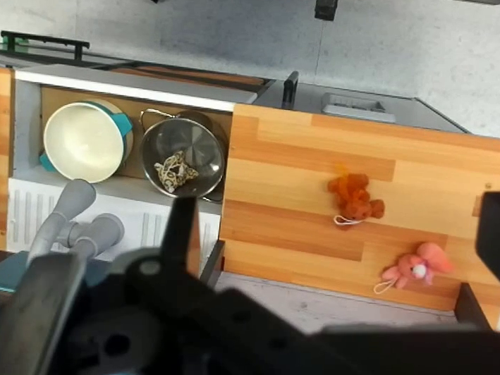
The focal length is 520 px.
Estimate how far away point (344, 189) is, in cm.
67.6
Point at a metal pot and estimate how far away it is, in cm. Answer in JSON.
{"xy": [185, 132], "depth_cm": 81.7}
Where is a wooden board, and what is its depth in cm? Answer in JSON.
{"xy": [433, 168], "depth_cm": 67.1}
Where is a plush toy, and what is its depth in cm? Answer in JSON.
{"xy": [357, 207], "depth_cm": 65.0}
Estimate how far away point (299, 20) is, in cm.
120.9
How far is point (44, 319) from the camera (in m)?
0.096
